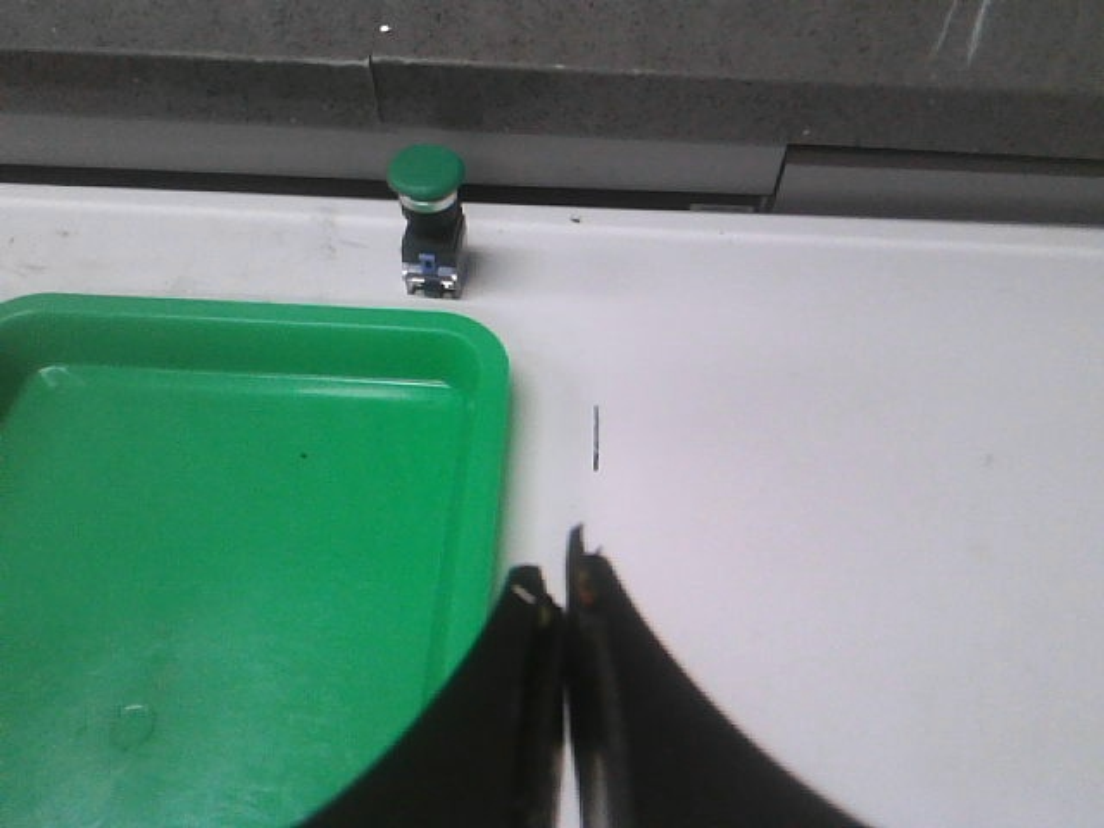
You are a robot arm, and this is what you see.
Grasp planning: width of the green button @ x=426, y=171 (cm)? 3.5 cm.
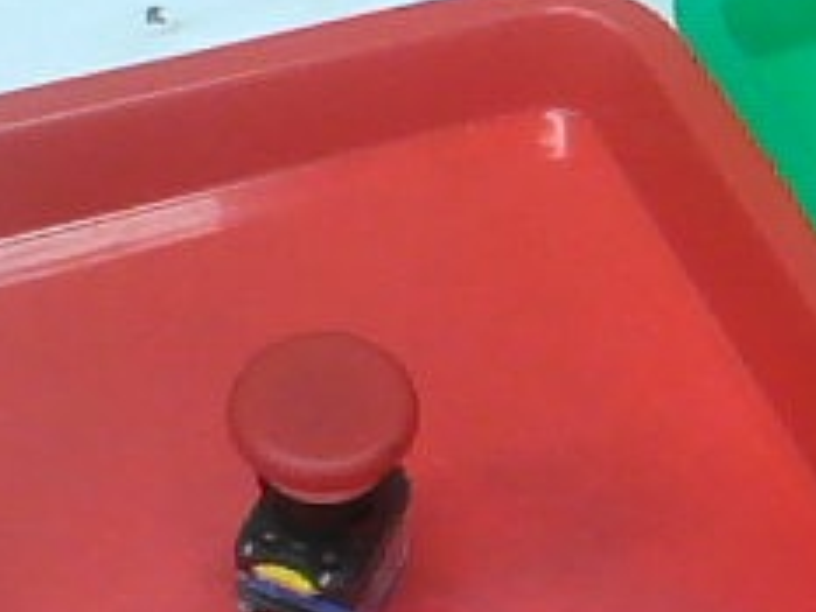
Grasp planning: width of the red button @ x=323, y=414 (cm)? 3.7 cm.
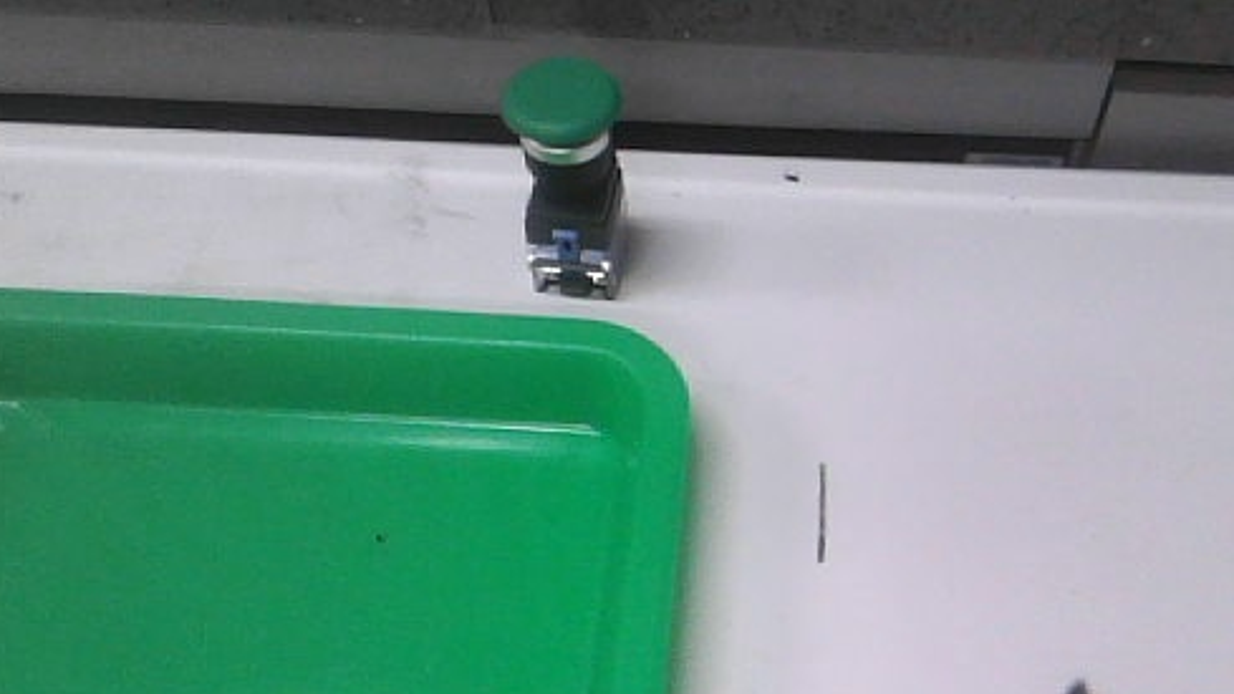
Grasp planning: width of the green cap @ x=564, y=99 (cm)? 3.6 cm.
